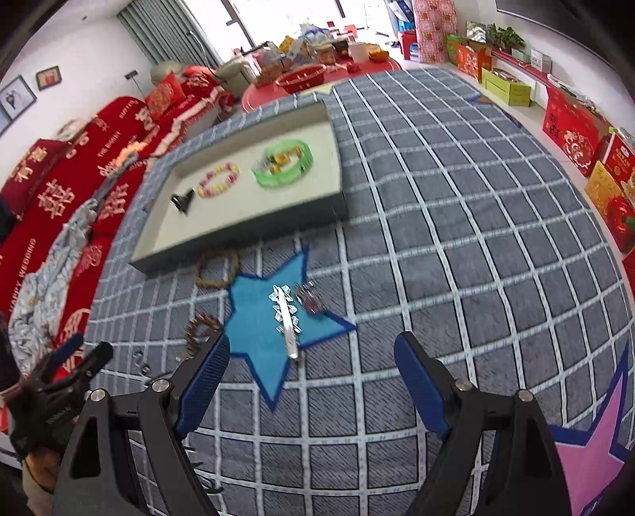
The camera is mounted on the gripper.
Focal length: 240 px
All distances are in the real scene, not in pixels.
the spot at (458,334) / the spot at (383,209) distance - 4.9 inches.
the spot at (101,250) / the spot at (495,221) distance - 45.3 inches.
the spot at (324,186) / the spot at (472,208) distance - 5.9 inches.
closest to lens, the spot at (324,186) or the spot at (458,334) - The spot at (458,334).
